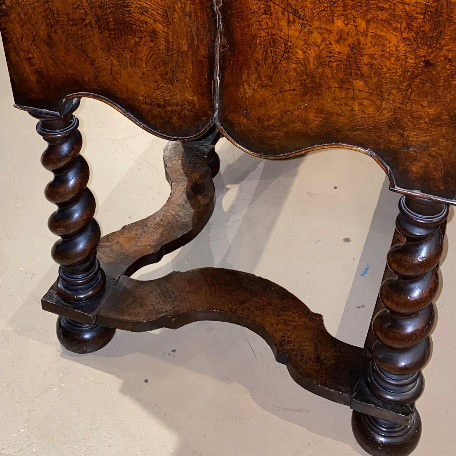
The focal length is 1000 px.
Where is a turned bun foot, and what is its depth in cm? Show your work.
Pixel: (386, 436)
Opposite edges: (351, 429), (418, 440)
Span in the image = √((418 − 351)² + (440 − 429)²) = 68 px
Real span ≈ 8.5 cm
Distance from the camera = focal length × real span ÷ span in the image = 1000 × 8.5 ÷ 68 = 125.0 cm
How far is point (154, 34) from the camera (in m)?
1.085
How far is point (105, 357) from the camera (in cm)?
139.7
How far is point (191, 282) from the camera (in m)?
1.387
